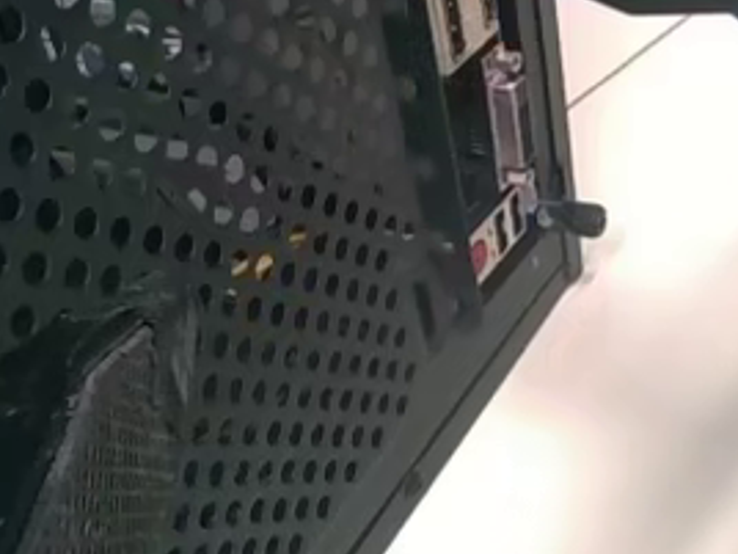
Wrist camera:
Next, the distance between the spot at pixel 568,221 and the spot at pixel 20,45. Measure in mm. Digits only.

187

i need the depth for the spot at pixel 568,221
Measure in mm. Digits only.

298

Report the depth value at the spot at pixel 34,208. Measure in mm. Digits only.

149

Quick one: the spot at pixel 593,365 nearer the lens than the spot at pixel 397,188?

Nope

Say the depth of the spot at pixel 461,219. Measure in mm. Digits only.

249

